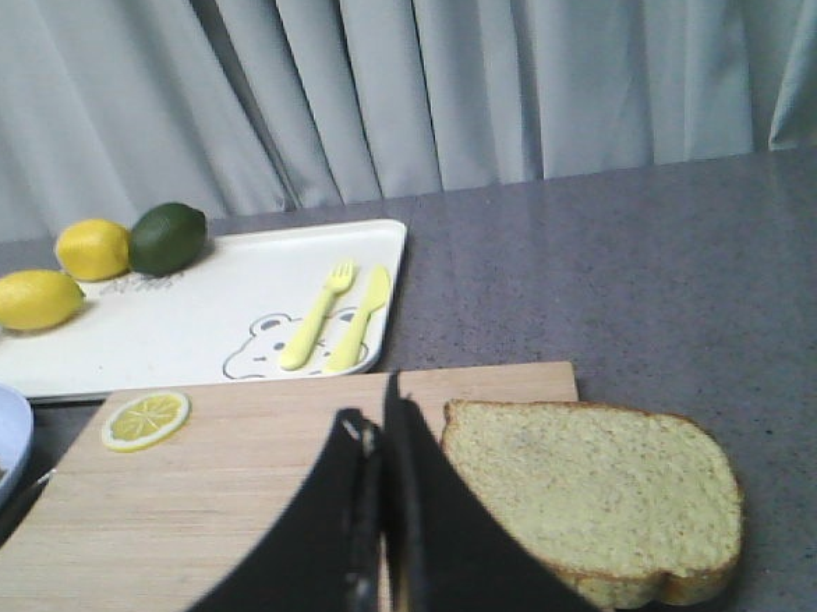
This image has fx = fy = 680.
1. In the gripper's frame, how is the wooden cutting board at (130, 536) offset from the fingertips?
Left: 0.14 meters / down: 0.20 meters / forward: 0.21 meters.
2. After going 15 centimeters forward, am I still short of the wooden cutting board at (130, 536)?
Yes.
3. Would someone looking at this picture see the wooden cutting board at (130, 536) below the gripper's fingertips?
Yes.
